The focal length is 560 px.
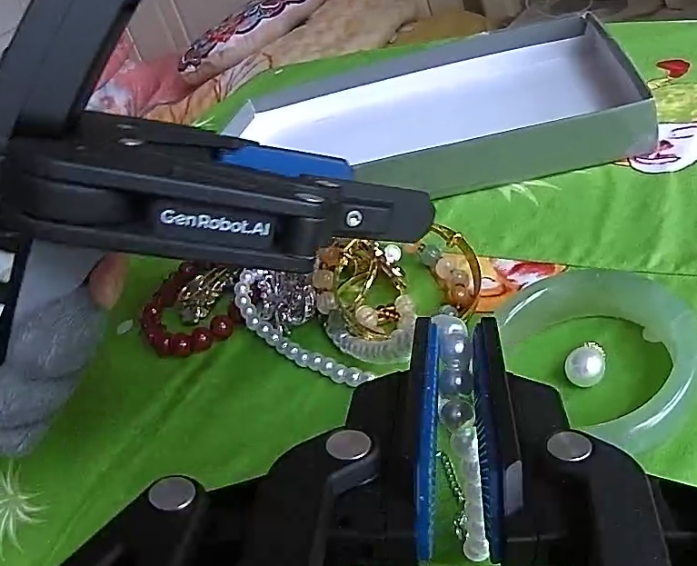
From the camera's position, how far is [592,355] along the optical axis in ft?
0.562

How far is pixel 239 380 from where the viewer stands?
245 mm

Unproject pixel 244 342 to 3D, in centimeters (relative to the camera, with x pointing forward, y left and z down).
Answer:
(26.4, 5.0, 2.9)

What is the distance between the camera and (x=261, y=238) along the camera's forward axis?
0.459 ft

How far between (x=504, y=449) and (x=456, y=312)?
14.9 cm

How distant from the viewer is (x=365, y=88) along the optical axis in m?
0.426

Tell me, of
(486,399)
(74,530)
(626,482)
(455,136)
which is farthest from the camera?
(455,136)

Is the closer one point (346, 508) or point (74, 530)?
point (346, 508)

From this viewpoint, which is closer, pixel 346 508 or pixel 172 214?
pixel 346 508

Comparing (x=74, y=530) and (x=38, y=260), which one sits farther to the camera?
(x=74, y=530)

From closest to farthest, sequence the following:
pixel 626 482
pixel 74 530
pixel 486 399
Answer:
pixel 626 482
pixel 486 399
pixel 74 530

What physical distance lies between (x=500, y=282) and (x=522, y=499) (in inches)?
6.54

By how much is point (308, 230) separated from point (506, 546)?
3.73 inches

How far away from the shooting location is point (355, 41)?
999 millimetres

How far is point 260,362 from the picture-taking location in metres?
0.249

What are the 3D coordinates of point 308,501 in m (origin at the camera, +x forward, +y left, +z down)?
(0.070, 0.006, 0.029)

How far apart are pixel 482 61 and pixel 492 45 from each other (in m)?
0.015

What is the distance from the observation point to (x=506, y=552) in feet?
0.215

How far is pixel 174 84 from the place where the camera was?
4.274 ft

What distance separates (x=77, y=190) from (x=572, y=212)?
21.1cm

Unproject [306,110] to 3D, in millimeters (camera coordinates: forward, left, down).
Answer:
(444, 37, -140)

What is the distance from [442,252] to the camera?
24.4cm

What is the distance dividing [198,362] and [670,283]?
212mm
